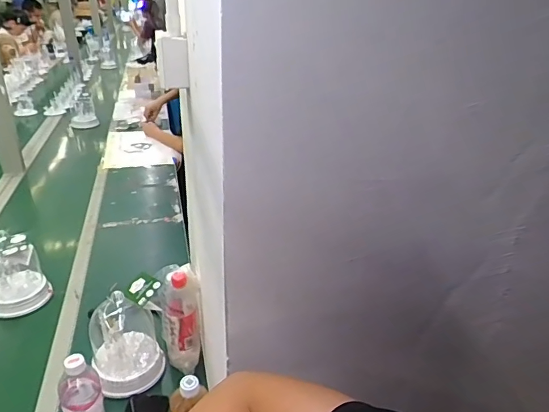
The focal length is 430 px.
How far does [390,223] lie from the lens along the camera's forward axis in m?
0.56

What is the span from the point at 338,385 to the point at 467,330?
0.705 ft

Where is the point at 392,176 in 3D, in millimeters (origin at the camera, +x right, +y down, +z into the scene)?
(135, -34, 492)

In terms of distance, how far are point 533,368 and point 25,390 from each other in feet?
3.75

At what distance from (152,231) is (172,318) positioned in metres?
0.67

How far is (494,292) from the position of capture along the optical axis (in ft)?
2.07

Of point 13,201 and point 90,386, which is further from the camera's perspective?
point 13,201

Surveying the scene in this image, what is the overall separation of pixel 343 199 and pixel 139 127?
6.862 feet

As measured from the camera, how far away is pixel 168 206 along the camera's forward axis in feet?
5.43

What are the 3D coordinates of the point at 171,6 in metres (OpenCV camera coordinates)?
(-0.165, -0.319, 0.690)

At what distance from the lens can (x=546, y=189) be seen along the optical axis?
52.7 centimetres

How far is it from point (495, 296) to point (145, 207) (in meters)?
1.33

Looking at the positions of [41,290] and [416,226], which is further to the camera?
[41,290]

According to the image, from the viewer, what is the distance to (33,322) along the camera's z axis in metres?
1.13

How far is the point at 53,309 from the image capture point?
3.796 feet

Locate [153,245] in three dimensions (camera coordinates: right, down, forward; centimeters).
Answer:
(-42.7, 14.0, 152.8)

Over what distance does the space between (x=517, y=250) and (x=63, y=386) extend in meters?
0.74

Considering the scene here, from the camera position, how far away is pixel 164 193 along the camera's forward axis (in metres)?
1.78

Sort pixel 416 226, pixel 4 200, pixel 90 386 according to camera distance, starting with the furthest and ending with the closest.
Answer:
pixel 4 200 > pixel 90 386 > pixel 416 226

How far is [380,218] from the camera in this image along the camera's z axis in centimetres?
55.3

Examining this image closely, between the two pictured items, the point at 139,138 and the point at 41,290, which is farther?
the point at 139,138

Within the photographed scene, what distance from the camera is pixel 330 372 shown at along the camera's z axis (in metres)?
0.67

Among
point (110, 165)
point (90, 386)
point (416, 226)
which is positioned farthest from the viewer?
point (110, 165)
